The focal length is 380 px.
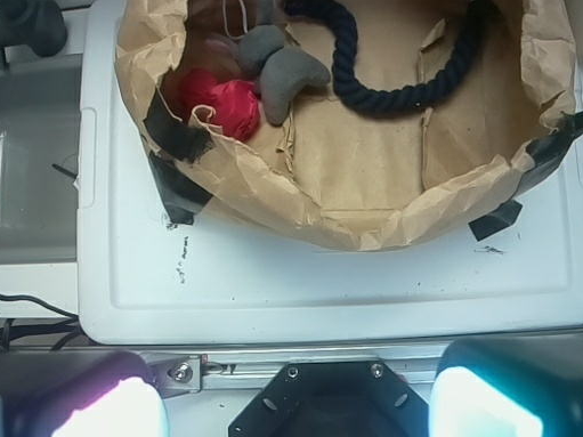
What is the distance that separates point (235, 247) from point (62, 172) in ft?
0.599

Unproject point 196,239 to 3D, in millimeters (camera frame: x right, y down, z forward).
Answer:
(-75, 16, 295)

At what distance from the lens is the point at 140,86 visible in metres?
0.182

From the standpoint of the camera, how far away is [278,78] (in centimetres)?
27.4

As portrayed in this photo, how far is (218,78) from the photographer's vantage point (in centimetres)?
27.4

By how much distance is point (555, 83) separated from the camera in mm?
197

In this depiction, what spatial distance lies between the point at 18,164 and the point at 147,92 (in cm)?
24.1

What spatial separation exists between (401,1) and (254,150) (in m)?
0.171

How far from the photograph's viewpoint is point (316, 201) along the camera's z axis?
296mm

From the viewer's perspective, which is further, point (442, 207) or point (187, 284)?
point (187, 284)

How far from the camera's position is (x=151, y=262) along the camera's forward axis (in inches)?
11.55

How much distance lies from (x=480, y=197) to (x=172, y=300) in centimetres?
22.6

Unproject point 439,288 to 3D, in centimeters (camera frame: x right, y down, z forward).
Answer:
(11.4, 5.3, 28.7)

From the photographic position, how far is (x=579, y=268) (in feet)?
0.949

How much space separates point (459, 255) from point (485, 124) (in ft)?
0.349

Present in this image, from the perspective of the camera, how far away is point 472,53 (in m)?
0.292

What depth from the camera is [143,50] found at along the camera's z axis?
0.631ft

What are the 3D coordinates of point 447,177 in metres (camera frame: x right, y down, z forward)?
(0.122, -0.032, 0.295)

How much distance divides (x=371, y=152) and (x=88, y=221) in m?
0.236

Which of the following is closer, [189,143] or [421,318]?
[189,143]

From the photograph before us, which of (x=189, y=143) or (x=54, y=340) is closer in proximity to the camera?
(x=189, y=143)
